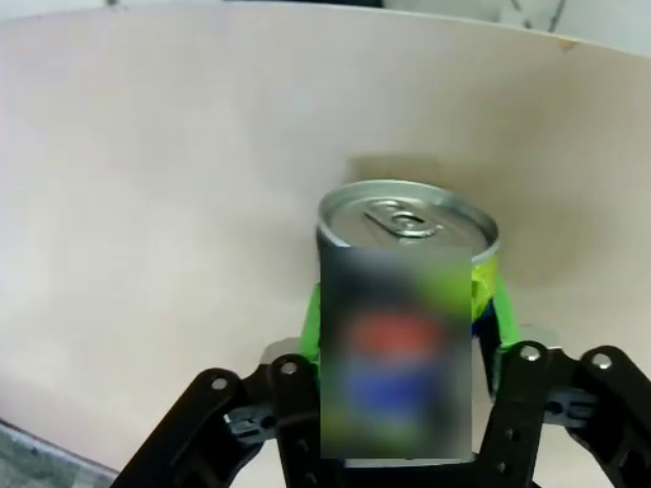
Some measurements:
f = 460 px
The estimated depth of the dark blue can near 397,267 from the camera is four inches.
